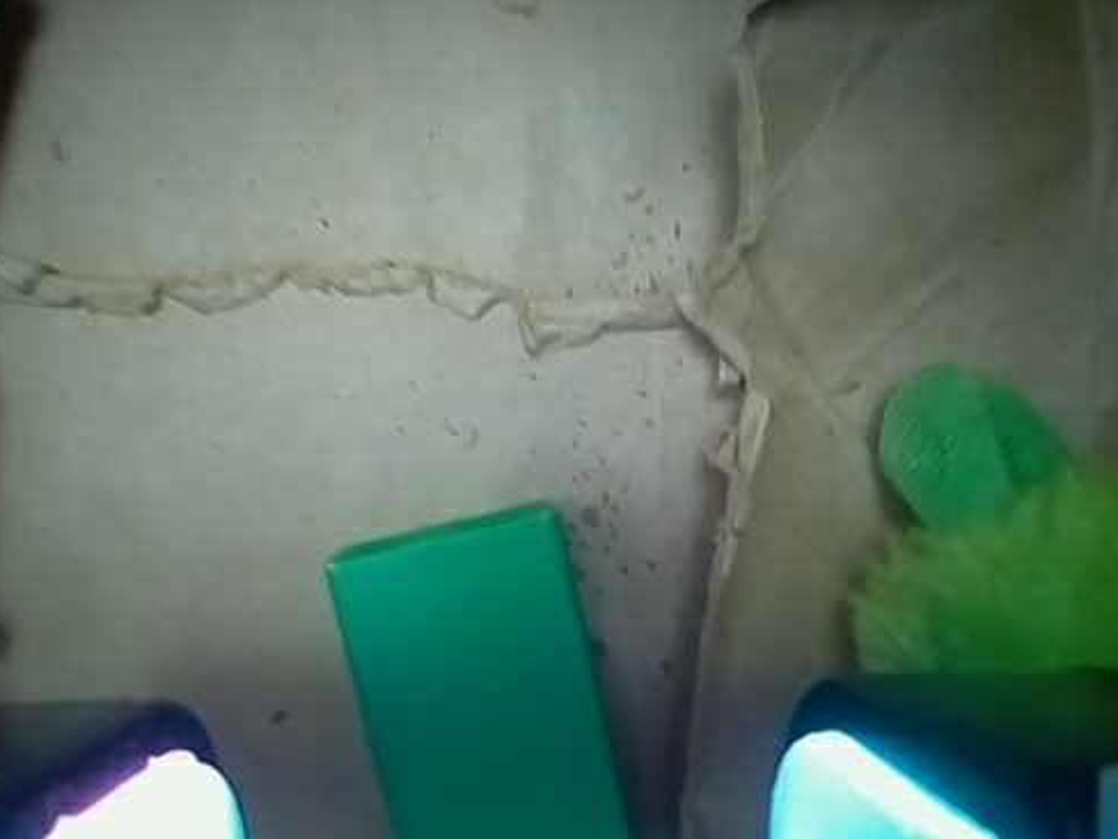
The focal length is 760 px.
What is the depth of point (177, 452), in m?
0.105
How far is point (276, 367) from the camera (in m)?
0.106
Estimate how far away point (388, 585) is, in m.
0.091
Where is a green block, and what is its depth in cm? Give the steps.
Position in the image: (459, 615)
Opposite edges: (383, 786), (606, 733)
Size in pixels = sqrt((606 - 383)^2 + (786 - 733)^2) = 229 px
Real size: about 2.8 cm
Depth = focal length * real size / size in pixels = 760 * 2.8 / 229 = 9.3 cm
